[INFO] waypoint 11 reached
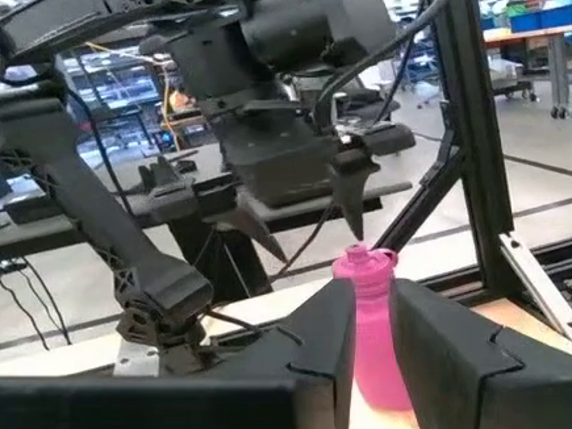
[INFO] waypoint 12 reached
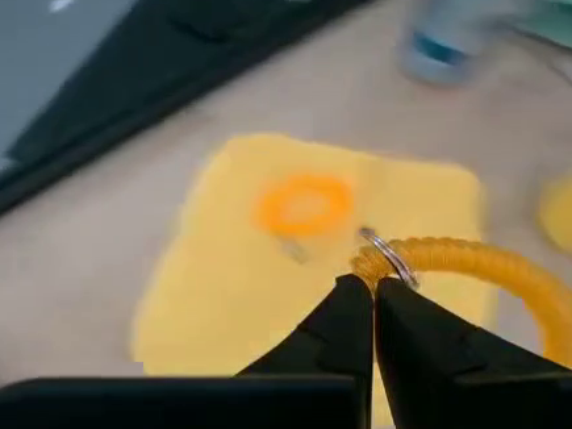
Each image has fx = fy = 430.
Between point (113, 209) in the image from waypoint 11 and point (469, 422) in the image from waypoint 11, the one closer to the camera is point (469, 422) in the image from waypoint 11.
